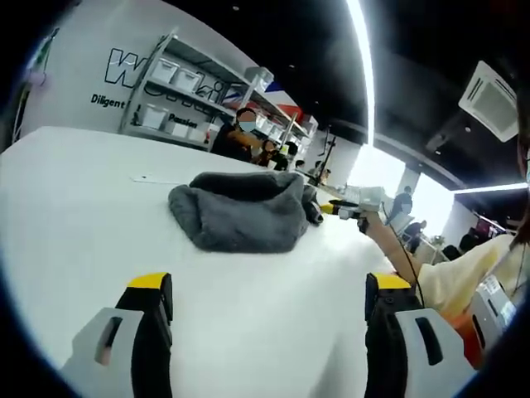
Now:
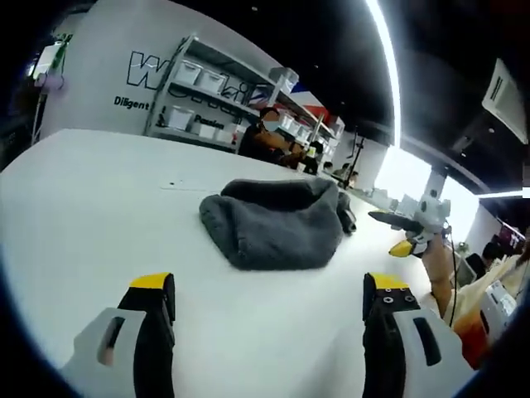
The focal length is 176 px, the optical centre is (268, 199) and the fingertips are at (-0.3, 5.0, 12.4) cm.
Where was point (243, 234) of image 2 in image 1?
[207, 220]
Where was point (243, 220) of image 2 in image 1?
[209, 209]
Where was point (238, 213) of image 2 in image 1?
[205, 202]
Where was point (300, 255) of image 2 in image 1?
[264, 241]
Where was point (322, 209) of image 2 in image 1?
[287, 200]
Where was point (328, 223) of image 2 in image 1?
[292, 212]
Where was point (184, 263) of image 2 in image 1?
[156, 251]
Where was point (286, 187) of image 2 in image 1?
[252, 179]
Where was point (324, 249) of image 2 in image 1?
[288, 236]
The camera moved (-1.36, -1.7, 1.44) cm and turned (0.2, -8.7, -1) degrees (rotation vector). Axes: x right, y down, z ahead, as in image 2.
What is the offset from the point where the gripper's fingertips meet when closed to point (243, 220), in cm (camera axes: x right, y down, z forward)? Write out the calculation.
Same point in image 1: (209, 209)
Lens distortion: too large to triangulate
Estimated depth ≈ 23.2 cm
Right of the camera ≈ -3.2 cm
Down from the camera ≈ 2.9 cm
From the fingertips = (right, down, depth) - fingertips = (-3.2, 2.9, 23.2) - (-0.3, 5.0, 12.4) = (-2.9, -2.1, 10.8) cm
Between the fingers? no
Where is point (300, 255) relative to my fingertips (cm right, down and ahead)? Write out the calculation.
Same point in image 1: (264, 241)
Lens distortion: too large to triangulate
Estimated depth ≈ 22.5 cm
Right of the camera ≈ 4.3 cm
Down from the camera ≈ 7.6 cm
From the fingertips = (right, down, depth) - fingertips = (4.3, 7.6, 22.5) - (-0.3, 5.0, 12.4) = (4.6, 2.6, 10.1) cm
Between the fingers? no
